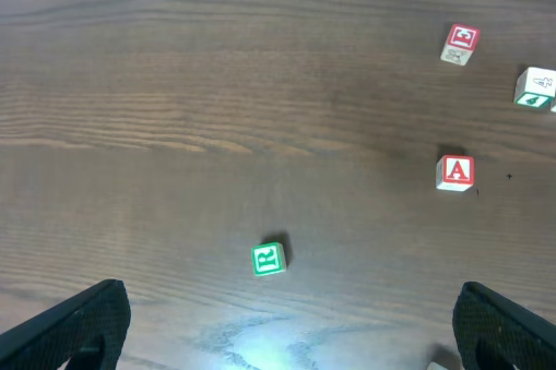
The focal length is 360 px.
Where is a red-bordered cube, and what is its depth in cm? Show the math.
Pixel: (453, 167)
Opposite edges: (455, 155), (455, 190)
Size in pixels = 190 - 155 = 35 px
Physical size: about 3.6 cm
Depth = focal length * physical size / size in pixels = 360 * 3.6 / 35 = 37.0 cm
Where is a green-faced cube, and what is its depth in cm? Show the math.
Pixel: (536, 85)
Opposite edges: (533, 107), (539, 68)
Size in pixels = sqrt((539 - 533)^2 + (107 - 68)^2) = 39 px
Physical size: about 4.2 cm
Depth = focal length * physical size / size in pixels = 360 * 4.2 / 39 = 38.8 cm
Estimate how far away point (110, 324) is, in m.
0.088
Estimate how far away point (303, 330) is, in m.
0.375
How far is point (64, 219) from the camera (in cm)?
45.0
